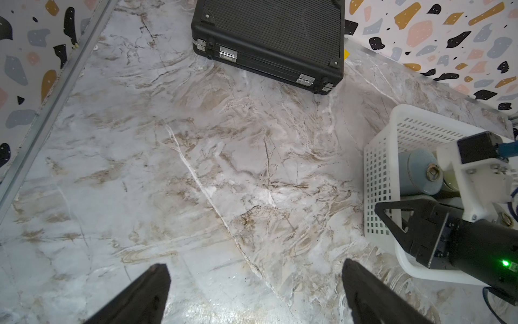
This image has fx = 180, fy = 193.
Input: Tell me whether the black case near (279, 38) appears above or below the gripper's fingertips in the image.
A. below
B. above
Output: B
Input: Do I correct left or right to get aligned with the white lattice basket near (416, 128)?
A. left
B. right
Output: B
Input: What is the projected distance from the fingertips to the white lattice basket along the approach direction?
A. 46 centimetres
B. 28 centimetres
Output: B
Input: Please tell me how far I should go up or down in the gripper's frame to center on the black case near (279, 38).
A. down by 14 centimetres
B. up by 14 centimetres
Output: B
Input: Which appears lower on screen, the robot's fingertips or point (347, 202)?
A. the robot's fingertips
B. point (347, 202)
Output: A
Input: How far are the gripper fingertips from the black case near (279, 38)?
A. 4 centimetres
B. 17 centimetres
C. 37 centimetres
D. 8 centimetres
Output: C
